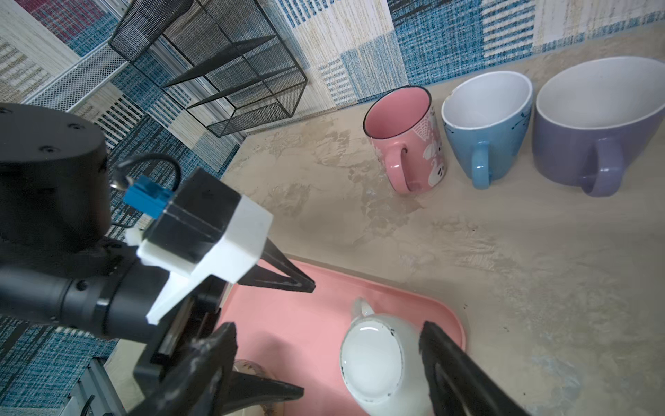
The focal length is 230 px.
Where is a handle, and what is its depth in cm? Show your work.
Location: (481, 149)
Edge pixels: (479, 142), (481, 189)
Apparent size = sqrt((481 - 479)^2 + (189 - 142)^2) = 47 px
Actual size: about 4.6 cm
Distance = focal length * actual size / apparent size = 230 * 4.6 / 47 = 22.5 cm
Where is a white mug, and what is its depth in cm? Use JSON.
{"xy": [382, 367], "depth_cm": 16.9}
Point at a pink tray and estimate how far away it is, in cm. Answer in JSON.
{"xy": [292, 327], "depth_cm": 34.3}
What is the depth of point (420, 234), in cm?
31.9
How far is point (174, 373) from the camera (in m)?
0.068
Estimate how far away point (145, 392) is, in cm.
13.2
